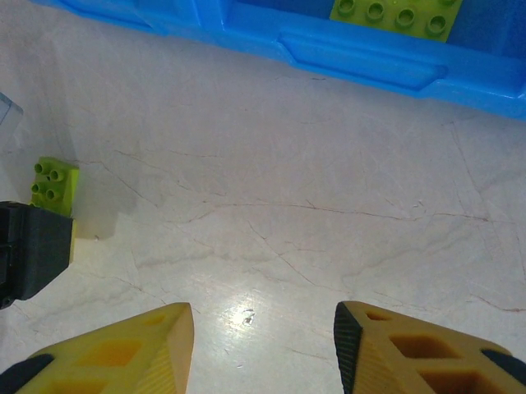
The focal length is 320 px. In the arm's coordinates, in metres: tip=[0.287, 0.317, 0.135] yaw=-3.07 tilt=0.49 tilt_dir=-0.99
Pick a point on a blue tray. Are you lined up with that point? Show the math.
Blue tray: at (477, 70)
Going straight down, the gripper lands at: (310, 245)
Error right in the picture ≈ 0.074 m
Error up in the picture ≈ 0.083 m
Picture right, in the arm's axes = (cos(yaw), sin(yaw)) = (cos(-3.07), sin(-3.07)) = (-0.997, -0.072)
Picture up, in the arm's axes = (-sin(yaw), cos(yaw)) = (0.072, -0.997)
Move = error right × picture right + error up × picture up = 0.074 × (-0.997, -0.072) + 0.083 × (0.072, -0.997) = (-0.068, -0.088) m
New position = tip + move = (0.287, 0.317) + (-0.068, -0.088) = (0.219, 0.229) m
Length of the move = √((-0.068)² + (-0.088)²) = 0.111 m
Lined up (within 0.02 m)? 0.111 ≥ 0.02, so no
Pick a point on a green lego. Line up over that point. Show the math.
Green lego: at (428, 20)
Going straight down, the gripper lands at: (310, 245)
Error right in the picture ≈ 0.065 m
Error up in the picture ≈ 0.124 m
Picture right, in the arm's axes = (cos(yaw), sin(yaw)) = (cos(-3.07), sin(-3.07)) = (-0.997, -0.072)
Picture up, in the arm's axes = (-sin(yaw), cos(yaw)) = (0.072, -0.997)
Move = error right × picture right + error up × picture up = 0.065 × (-0.997, -0.072) + 0.124 × (0.072, -0.997) = (-0.056, -0.128) m
New position = tip + move = (0.287, 0.317) + (-0.056, -0.128) = (0.231, 0.189) m
Length of the move = √((-0.056)² + (-0.128)²) = 0.140 m
Already lined up (within 0.02 m)? 0.140 ≥ 0.02, so no
